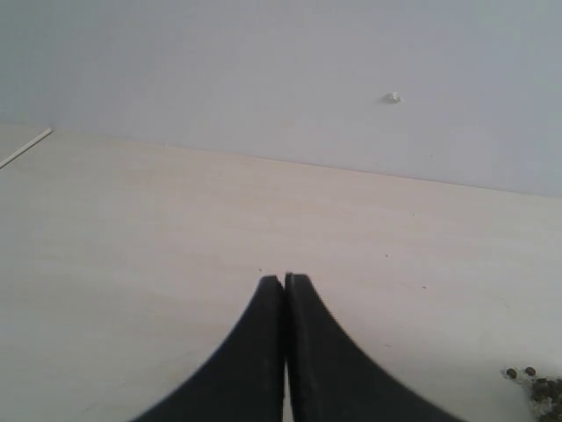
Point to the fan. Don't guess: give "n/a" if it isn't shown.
n/a
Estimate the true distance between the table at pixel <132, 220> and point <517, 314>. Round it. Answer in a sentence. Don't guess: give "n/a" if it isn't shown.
As the crow flies, the table at pixel <132, 220> to point <517, 314> is 43 cm.
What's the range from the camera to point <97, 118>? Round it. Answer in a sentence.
Point <97, 118> lies at roughly 67 cm from the camera.
